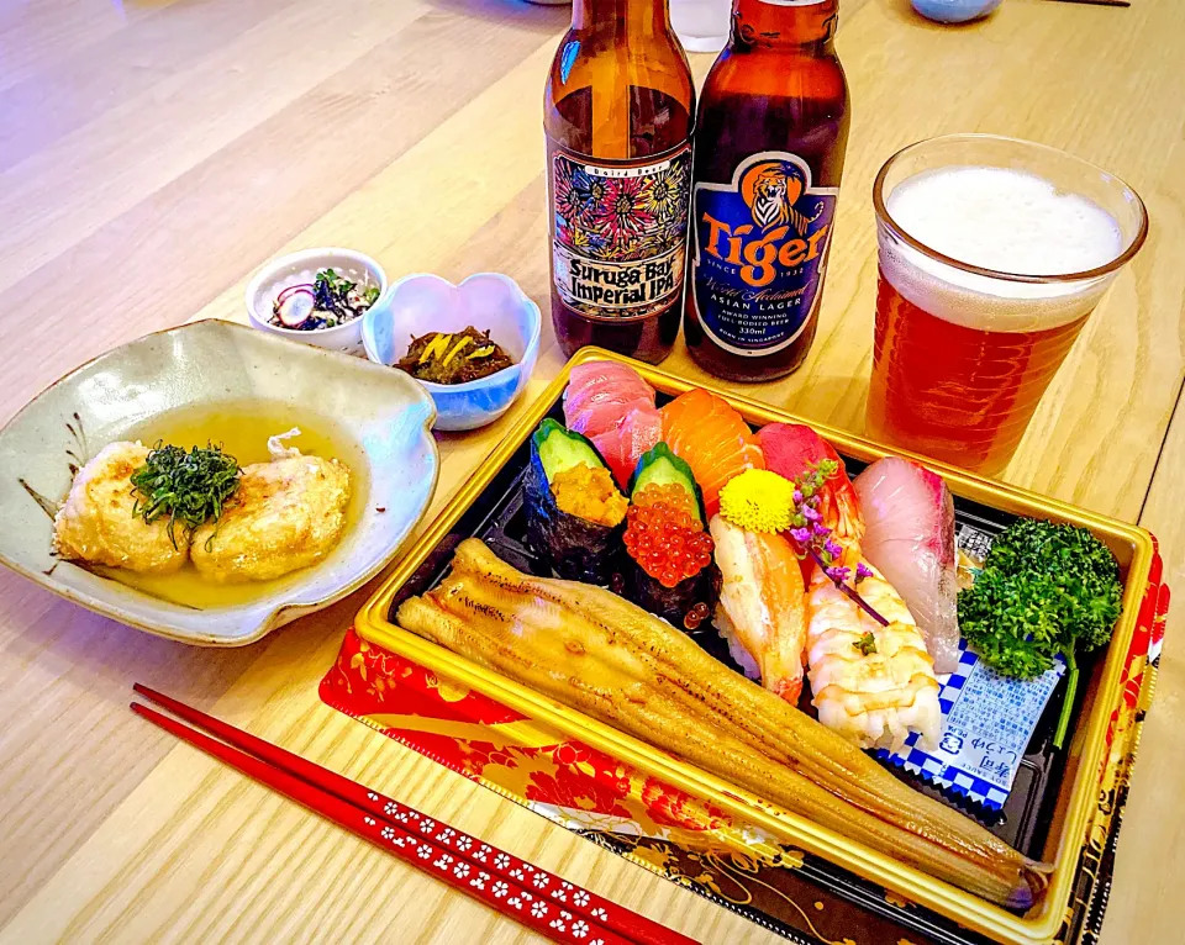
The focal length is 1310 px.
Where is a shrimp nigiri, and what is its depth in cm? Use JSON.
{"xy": [870, 666], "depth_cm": 36.7}
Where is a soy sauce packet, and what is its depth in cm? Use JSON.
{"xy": [980, 729], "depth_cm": 36.9}
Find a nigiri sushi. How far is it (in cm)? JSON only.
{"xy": [915, 548], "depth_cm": 39.3}
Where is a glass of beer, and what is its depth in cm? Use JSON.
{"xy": [986, 288], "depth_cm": 37.9}
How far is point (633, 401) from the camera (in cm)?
42.8
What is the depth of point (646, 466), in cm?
40.2
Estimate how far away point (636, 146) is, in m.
0.43
